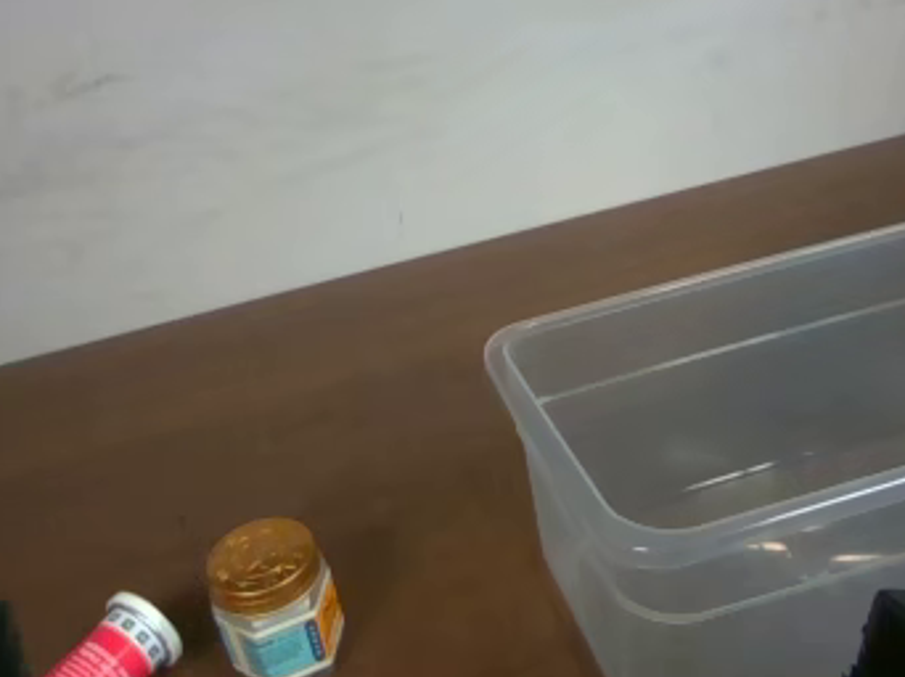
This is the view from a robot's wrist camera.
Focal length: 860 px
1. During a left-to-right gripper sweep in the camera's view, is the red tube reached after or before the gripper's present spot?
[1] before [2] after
1
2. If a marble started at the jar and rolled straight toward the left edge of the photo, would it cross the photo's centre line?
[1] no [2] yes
1
